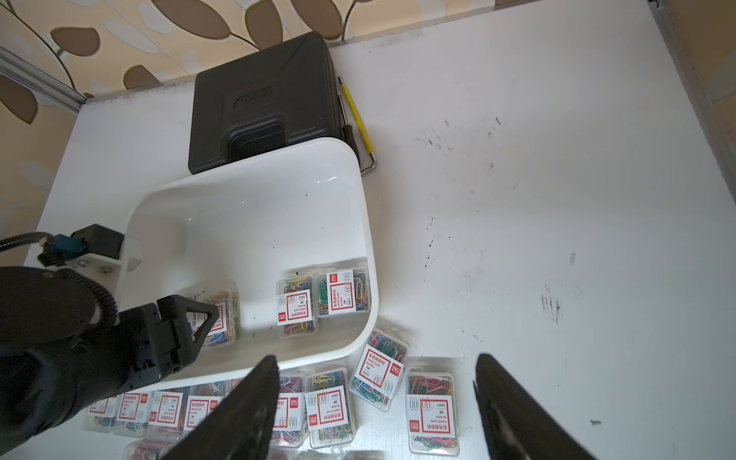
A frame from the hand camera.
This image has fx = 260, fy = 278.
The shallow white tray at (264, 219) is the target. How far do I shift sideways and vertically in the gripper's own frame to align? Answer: left: 17.1 centimetres, then down: 8.2 centimetres
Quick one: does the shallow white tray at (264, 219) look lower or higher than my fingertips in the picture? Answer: higher
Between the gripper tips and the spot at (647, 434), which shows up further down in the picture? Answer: the spot at (647, 434)
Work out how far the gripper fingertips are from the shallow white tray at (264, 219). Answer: 35.4 centimetres
